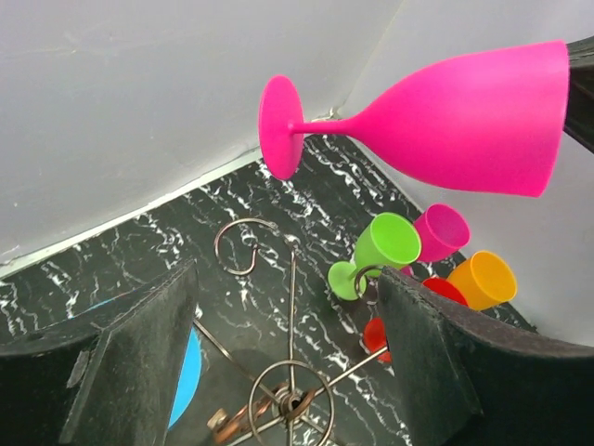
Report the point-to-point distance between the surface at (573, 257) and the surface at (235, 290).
24.9 inches
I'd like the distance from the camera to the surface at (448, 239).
24.3 inches
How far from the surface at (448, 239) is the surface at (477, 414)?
23.5 inches
